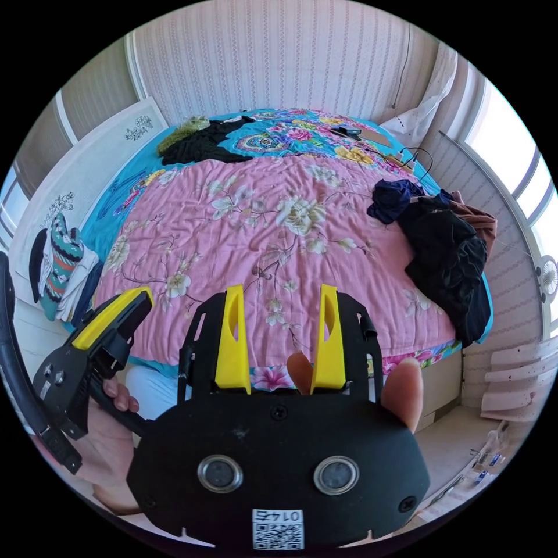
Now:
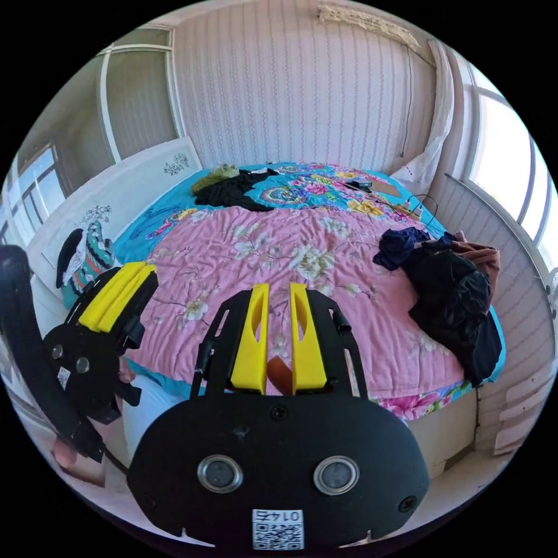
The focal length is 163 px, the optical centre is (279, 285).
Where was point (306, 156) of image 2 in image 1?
[286, 102]
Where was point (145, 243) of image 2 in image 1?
[113, 220]
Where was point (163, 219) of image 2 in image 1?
[129, 188]
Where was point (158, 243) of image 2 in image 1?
[127, 216]
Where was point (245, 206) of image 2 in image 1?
[219, 158]
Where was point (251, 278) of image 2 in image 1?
[234, 239]
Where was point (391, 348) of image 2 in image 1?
[389, 307]
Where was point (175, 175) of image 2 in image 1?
[139, 139]
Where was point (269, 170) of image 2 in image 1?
[244, 118]
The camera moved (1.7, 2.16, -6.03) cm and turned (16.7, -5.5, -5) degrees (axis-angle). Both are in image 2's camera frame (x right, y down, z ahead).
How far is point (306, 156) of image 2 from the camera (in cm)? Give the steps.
Same point in image 1: (286, 102)
Lens distortion: too large to triangulate
Depth ≈ 172.2 cm
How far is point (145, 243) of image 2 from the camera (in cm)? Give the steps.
Same point in image 1: (113, 220)
Lens distortion: too large to triangulate
Depth ≈ 90.9 cm
